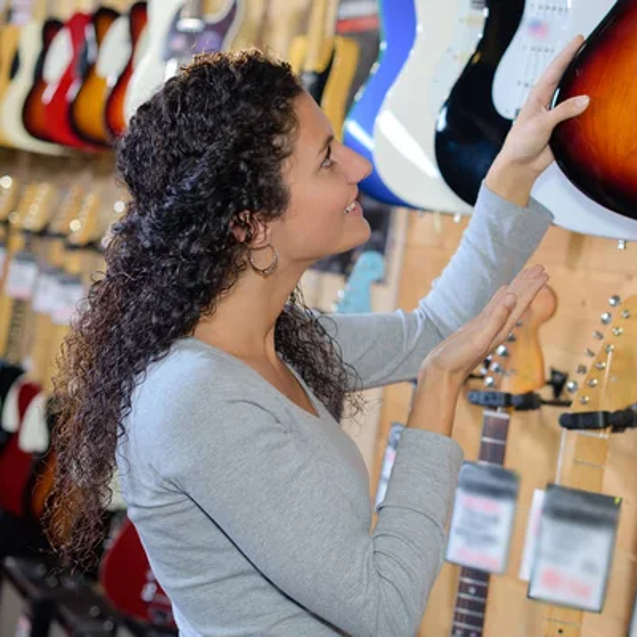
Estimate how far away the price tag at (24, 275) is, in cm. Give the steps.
Edge pixels: (26, 250), (18, 299)
Real size: about 13.8 cm
Apparent size = sqrt((26 - 18)^2 + (299 - 250)^2) = 50 px
Focal length: about 1230 px
Depth = focal length * real size / apparent size = 1230 * 13.8 / 50 = 339.5 cm
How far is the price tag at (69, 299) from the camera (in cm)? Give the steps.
Edge pixels: (73, 274), (62, 325)
Real size: about 13.9 cm
Apparent size = sqrt((73 - 62)^2 + (325 - 274)^2) = 52 px
Depth = focal length * real size / apparent size = 1230 * 13.9 / 52 = 328.8 cm
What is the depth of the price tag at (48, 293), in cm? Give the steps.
Edge pixels: (51, 267), (41, 313)
Real size: about 13.0 cm
Apparent size = sqrt((51 - 41)^2 + (313 - 267)^2) = 47 px
Depth = focal length * real size / apparent size = 1230 * 13.0 / 47 = 340.2 cm
